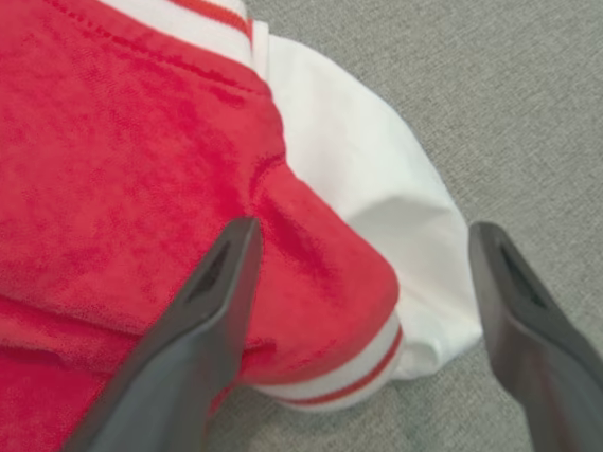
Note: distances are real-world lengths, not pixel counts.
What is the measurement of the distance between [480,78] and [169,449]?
7.08 inches

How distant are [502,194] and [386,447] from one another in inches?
3.78

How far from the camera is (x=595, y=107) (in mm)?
206

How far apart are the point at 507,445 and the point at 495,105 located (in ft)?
0.40

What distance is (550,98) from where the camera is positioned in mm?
202

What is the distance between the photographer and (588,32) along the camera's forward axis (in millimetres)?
221

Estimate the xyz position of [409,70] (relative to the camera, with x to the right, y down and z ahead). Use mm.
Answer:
(41, -60, 193)

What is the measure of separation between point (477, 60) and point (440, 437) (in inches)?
5.62

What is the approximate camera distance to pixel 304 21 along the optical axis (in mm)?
194

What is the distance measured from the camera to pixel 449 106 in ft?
0.63

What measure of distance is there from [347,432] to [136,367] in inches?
3.60

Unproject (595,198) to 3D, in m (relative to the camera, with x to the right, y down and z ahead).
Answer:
(0.114, -0.011, 0.191)

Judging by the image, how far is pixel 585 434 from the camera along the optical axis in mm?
61

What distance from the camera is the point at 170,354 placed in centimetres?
7.6

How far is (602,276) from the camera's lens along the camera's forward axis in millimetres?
182

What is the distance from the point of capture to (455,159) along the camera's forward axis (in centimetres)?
18.3

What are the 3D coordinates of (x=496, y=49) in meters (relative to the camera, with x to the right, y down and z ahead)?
(0.081, -0.074, 0.206)
